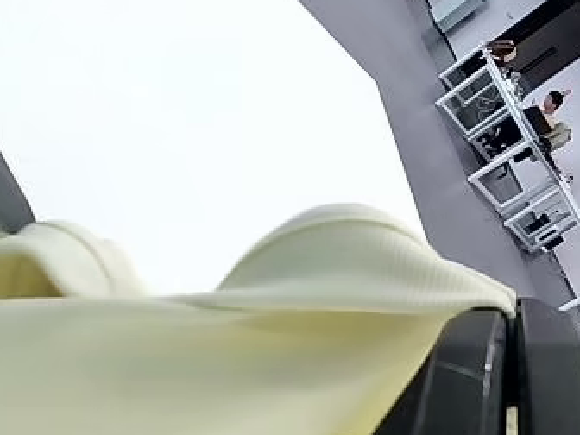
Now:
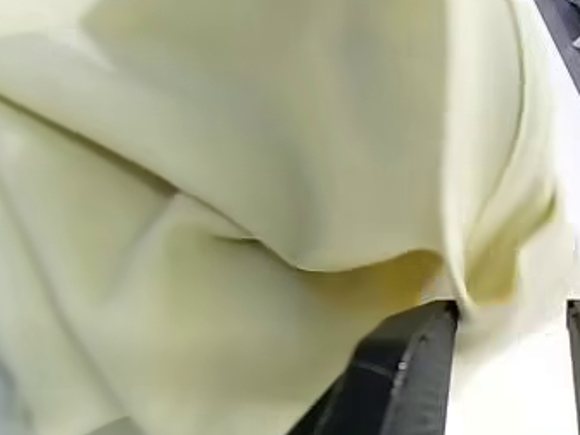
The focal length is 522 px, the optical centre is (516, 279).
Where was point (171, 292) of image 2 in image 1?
out of view
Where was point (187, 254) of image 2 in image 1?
out of view
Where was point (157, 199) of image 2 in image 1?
out of view
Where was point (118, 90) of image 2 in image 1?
out of view
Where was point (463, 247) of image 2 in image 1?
out of view
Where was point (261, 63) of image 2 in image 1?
out of view
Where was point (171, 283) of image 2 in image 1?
out of view
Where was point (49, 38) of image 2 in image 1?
out of view
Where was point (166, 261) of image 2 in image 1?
out of view
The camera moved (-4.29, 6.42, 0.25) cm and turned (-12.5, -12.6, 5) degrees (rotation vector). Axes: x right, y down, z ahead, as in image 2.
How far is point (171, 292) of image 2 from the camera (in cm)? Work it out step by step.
Same point in image 1: out of view, so can't triangulate
Estimated depth ≈ 12.9 cm
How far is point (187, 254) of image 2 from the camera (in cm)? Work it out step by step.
Same point in image 1: out of view, so can't triangulate
Estimated depth ≈ 13.3 cm
